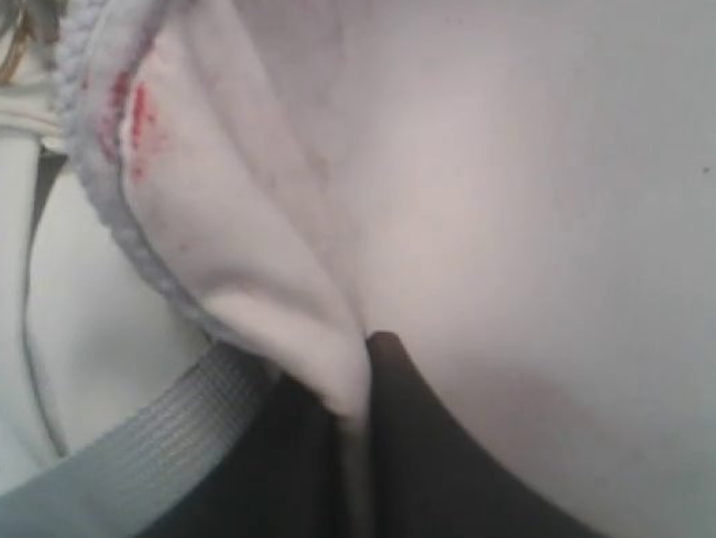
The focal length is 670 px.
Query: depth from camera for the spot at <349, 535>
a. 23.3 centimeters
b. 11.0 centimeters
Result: b.
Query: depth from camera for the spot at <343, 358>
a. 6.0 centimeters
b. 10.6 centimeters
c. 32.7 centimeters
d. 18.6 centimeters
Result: b.
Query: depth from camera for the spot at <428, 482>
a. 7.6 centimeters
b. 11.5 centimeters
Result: a.
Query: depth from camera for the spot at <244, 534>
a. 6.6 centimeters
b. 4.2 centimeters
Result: a.
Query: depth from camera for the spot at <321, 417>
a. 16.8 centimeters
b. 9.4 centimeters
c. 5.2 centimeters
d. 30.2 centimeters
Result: b.
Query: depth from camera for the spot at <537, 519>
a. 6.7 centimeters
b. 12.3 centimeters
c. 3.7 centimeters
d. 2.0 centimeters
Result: a.
